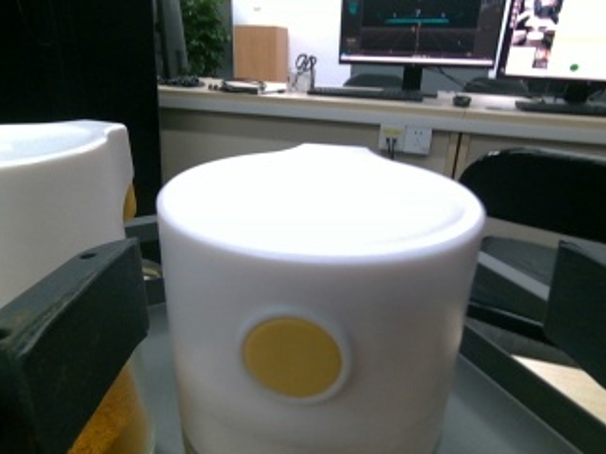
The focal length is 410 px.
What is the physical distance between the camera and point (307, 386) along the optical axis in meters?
0.076

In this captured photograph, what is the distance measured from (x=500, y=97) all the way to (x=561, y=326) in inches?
69.61

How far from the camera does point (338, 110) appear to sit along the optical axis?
1430 mm

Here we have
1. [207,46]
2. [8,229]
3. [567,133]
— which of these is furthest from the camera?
[207,46]

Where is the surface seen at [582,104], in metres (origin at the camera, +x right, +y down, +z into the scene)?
(0.986, -0.432, 1.434)

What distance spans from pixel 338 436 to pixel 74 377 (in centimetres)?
4.9

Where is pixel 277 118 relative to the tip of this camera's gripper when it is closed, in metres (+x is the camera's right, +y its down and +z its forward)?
(-0.104, -0.410, 1.407)

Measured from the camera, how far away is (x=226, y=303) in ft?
0.248

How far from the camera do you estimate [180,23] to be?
2180 mm

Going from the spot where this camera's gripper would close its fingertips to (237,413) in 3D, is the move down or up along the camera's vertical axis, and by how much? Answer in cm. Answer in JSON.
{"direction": "down", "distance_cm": 2.9}

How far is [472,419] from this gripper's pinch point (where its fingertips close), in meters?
0.159

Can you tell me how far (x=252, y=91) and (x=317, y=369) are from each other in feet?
5.161

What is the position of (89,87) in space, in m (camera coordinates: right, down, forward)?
(-0.666, -0.435, 1.286)

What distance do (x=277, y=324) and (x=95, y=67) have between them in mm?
1443

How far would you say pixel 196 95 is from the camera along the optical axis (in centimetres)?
157.6

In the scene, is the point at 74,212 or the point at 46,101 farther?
the point at 46,101

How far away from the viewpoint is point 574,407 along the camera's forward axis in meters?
0.197

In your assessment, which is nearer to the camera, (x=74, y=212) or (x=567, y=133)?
(x=74, y=212)

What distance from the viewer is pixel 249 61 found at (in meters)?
3.890

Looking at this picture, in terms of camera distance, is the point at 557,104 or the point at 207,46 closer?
the point at 557,104

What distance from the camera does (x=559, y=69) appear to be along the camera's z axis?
1.404 m

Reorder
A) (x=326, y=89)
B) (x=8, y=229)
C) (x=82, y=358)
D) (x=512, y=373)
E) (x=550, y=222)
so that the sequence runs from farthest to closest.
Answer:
(x=326, y=89) > (x=550, y=222) > (x=512, y=373) > (x=8, y=229) > (x=82, y=358)

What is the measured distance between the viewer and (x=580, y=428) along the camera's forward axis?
19.5 centimetres

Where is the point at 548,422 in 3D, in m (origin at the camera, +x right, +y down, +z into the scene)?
(0.126, 0.101, 0.208)

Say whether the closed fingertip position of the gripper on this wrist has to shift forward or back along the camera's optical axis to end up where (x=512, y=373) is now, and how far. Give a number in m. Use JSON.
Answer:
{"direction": "forward", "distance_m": 0.115}

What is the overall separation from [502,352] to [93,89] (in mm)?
1400

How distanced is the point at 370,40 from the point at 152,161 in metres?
0.964
